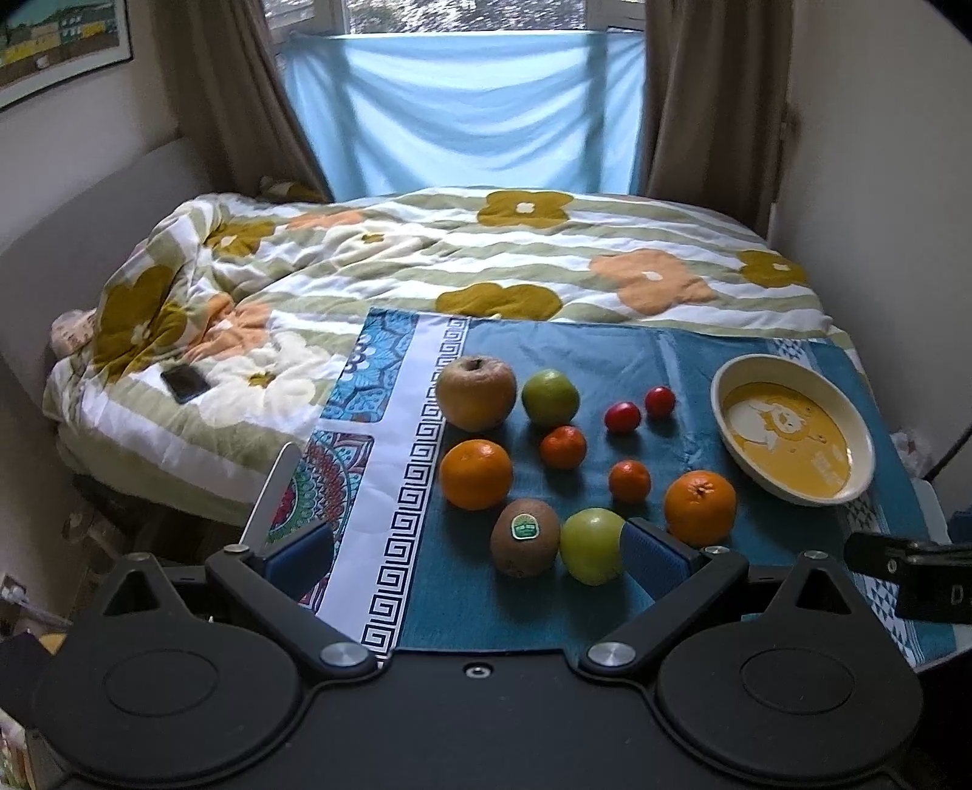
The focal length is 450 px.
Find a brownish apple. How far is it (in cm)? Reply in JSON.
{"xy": [475, 392], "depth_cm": 38.7}
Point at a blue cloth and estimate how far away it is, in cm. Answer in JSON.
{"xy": [608, 602], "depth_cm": 30.6}
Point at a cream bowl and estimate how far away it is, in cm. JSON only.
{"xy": [739, 371], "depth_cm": 43.6}
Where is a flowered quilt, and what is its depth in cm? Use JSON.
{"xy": [547, 256], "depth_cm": 102.6}
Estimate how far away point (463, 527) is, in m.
0.357
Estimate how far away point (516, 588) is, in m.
0.319
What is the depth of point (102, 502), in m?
0.903
